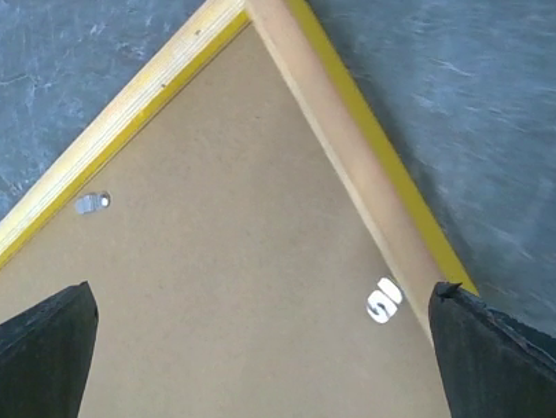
Measured from the camera, the spot at pixel <15, 398> is 10 centimetres away.
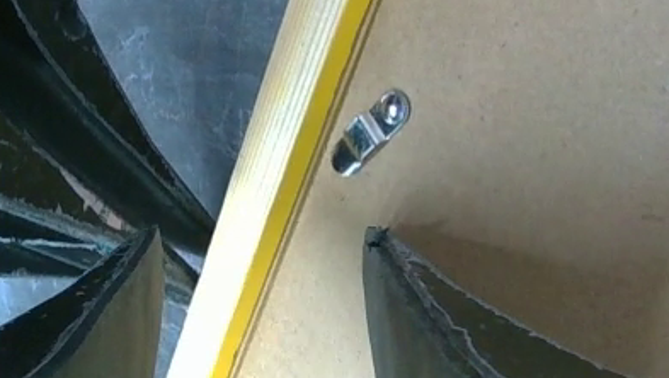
Measured from the camera, the spot at pixel <269, 215> is 17 centimetres away.
